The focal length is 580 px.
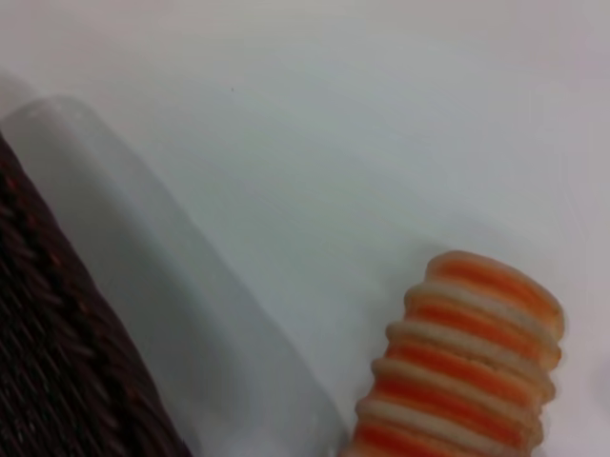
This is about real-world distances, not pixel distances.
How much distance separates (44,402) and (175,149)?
141mm

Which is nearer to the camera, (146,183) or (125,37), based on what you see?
(146,183)

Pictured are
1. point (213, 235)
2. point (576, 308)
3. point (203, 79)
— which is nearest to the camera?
point (576, 308)

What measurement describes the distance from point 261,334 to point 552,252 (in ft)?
0.429

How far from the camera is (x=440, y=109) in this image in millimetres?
298

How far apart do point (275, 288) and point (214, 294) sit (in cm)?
2.9

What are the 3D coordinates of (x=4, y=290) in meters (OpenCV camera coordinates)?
(-0.143, 0.029, 0.272)

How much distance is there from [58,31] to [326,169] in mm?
219

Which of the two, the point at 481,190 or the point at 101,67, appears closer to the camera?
the point at 481,190

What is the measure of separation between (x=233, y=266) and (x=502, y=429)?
13.9 cm

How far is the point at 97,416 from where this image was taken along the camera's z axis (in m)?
0.147

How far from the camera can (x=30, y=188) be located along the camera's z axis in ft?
0.643

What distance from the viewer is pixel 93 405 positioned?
0.491 feet

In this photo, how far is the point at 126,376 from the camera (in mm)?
153

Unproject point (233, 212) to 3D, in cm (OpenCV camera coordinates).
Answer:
(-3.9, -0.9, 28.8)

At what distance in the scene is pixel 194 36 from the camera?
1.169ft

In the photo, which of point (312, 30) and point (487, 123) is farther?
point (312, 30)

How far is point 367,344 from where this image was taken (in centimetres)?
24.4

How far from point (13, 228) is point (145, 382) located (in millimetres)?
72

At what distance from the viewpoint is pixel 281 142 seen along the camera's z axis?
0.305 m

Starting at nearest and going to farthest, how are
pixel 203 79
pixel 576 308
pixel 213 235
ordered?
pixel 576 308 → pixel 213 235 → pixel 203 79

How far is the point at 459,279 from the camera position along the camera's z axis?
21.9 centimetres

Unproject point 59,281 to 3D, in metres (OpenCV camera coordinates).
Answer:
(-0.075, 0.015, 0.174)
